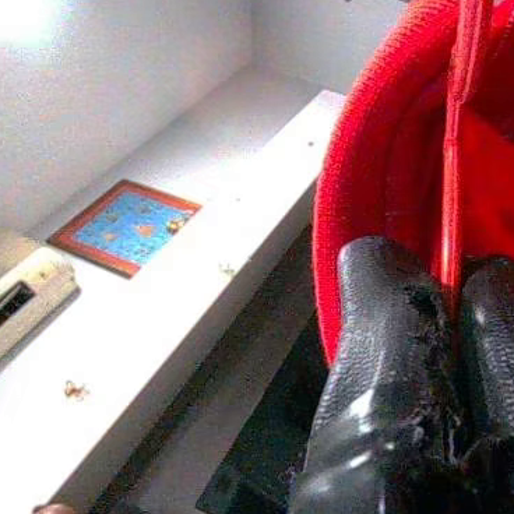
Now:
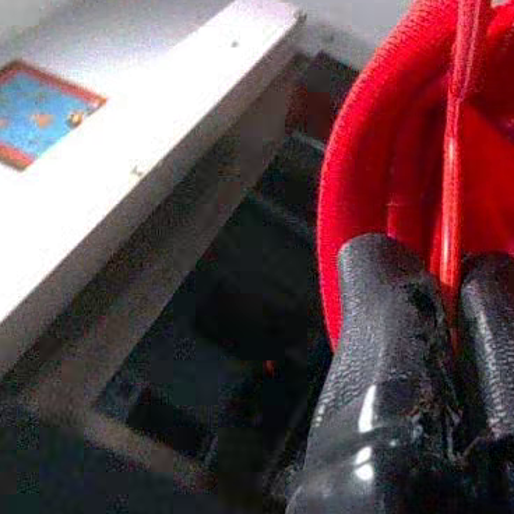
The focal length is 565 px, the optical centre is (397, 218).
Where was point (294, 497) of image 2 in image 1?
on the gripper
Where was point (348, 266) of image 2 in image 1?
on the gripper
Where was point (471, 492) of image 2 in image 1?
on the gripper
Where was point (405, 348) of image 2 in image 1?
on the gripper
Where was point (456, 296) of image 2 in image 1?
on the gripper
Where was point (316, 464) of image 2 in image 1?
on the gripper
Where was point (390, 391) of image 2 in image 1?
on the gripper
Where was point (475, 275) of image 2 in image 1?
on the gripper
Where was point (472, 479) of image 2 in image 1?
on the gripper
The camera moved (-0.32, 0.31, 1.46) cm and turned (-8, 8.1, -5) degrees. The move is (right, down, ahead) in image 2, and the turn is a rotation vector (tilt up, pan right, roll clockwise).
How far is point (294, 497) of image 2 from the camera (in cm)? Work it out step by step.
Same point in image 1: it moves with the camera, so can't triangulate
Estimated depth ≈ 5.9 cm
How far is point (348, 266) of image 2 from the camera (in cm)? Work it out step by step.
Same point in image 1: it moves with the camera, so can't triangulate
Estimated depth ≈ 8.5 cm
